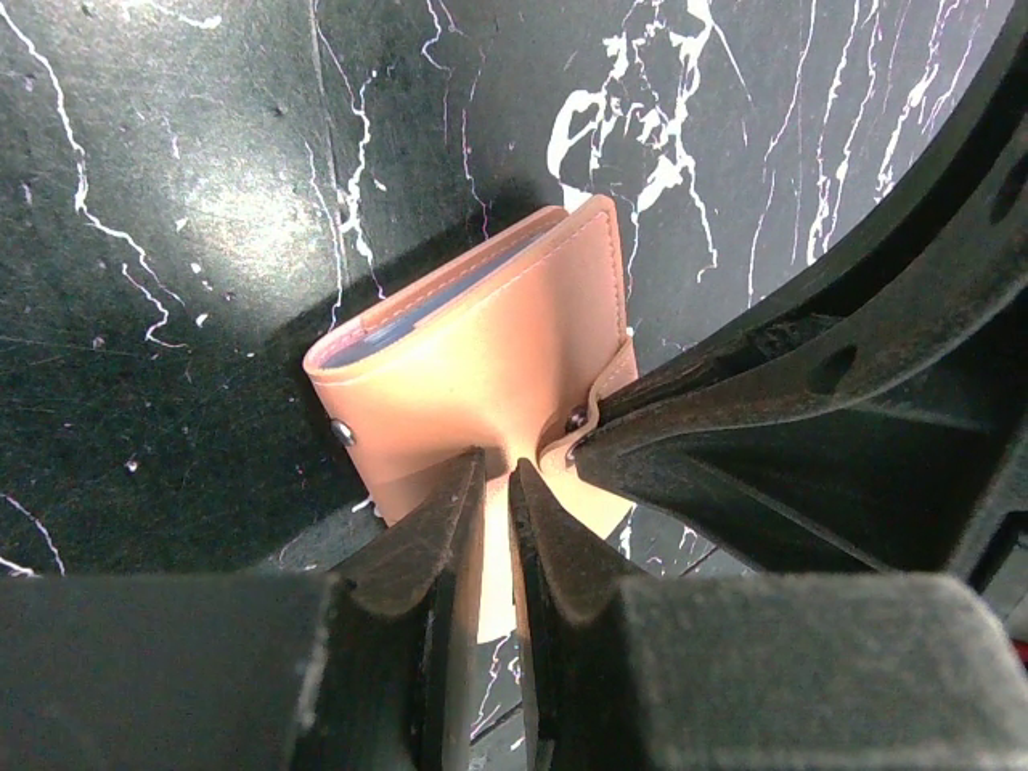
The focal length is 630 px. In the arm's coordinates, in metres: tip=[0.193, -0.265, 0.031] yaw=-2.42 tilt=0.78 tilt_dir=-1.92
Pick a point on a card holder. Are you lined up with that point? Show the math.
Card holder: at (493, 354)
Where the gripper would land if lowered straight down: (450, 437)
Offset right in the image: about -0.001 m
Offset up in the image: about 0.031 m
Image right, in the arm's axes = (cos(yaw), sin(yaw)) = (cos(-2.42), sin(-2.42)) = (-0.751, -0.661)
Image up, in the arm's axes = (-sin(yaw), cos(yaw)) = (0.661, -0.751)
Move = offset right * image right + offset up * image up = -0.001 * (-0.751, -0.661) + 0.031 * (0.661, -0.751) = (0.021, -0.023) m
New position = tip + move = (0.193, -0.265) + (0.021, -0.023) = (0.214, -0.288) m
Distance to move = sqrt(0.021^2 + (-0.023)^2) = 0.031 m
Lined up (within 0.02 m)? 0.031 >= 0.02, so no
